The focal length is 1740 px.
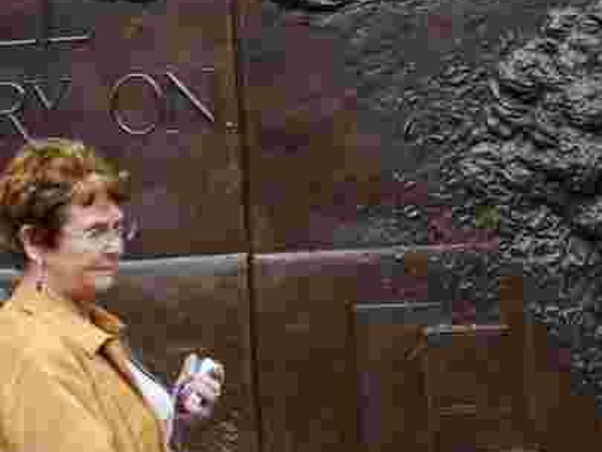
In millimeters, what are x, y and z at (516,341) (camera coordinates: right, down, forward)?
(683, 365, 5488)

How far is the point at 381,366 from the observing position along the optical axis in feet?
18.2

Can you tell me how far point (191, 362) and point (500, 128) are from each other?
170 cm

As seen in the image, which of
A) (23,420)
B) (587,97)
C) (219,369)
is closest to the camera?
(23,420)

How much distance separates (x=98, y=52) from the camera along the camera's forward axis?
5698mm

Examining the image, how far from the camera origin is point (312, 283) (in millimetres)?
5585

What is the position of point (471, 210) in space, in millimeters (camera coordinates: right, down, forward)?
(545, -50, 5526)

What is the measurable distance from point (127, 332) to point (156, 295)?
0.52 ft

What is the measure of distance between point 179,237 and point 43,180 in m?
1.87

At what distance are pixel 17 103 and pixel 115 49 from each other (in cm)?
37

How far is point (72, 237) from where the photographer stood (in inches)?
148

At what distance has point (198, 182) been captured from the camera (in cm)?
565

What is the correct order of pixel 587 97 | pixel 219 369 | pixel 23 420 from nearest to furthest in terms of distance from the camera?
pixel 23 420 < pixel 219 369 < pixel 587 97

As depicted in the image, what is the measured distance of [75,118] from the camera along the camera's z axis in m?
5.70

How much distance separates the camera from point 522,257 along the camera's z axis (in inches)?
216

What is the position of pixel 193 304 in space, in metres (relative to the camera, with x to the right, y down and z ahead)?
(-0.35, 0.25, 5.63)

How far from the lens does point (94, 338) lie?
3661 mm

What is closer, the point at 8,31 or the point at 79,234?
the point at 79,234

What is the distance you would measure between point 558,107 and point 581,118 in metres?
0.08

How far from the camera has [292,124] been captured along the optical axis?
5607 millimetres

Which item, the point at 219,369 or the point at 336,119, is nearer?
the point at 219,369

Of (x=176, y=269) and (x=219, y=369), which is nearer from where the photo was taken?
(x=219, y=369)

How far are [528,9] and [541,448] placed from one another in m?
1.39
